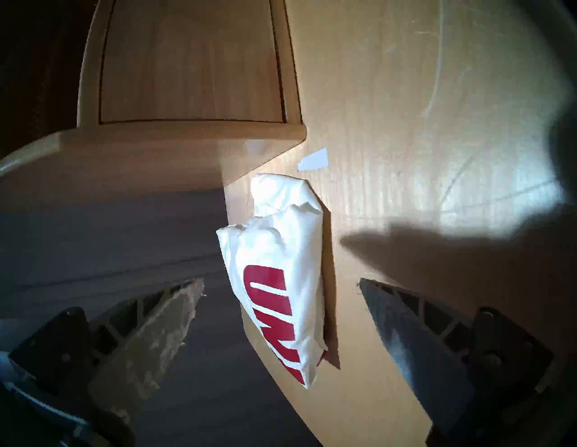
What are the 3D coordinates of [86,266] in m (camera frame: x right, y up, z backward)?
(-0.838, -0.187, -0.802)

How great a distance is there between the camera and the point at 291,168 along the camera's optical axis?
0.22 meters

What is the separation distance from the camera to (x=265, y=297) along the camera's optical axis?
0.634 feet

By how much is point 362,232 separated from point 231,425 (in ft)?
5.07

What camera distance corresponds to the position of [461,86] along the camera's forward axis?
77mm

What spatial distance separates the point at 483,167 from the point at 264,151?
0.17 metres

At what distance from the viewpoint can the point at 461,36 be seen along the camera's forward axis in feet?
0.22

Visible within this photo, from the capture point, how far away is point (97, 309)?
2.657 feet

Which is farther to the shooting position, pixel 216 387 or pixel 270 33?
pixel 216 387

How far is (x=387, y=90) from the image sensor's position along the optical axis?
0.362ft

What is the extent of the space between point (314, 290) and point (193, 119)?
0.515 feet

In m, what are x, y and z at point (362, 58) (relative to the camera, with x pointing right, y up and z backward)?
(0.048, 0.099, -0.120)

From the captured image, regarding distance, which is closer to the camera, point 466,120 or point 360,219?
point 466,120

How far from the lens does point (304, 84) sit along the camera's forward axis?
175 millimetres

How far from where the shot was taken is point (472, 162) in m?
0.08

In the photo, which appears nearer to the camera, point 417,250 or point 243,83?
point 417,250

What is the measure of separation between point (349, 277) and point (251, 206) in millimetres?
212

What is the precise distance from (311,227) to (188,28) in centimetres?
18.2

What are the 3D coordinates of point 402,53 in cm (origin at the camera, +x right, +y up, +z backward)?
(6.1, 8.7, -9.7)

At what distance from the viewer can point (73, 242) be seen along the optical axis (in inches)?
30.71

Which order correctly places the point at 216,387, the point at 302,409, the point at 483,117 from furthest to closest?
1. the point at 216,387
2. the point at 302,409
3. the point at 483,117

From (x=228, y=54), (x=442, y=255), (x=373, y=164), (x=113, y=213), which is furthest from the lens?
(x=113, y=213)

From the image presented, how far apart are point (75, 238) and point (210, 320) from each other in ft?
2.30
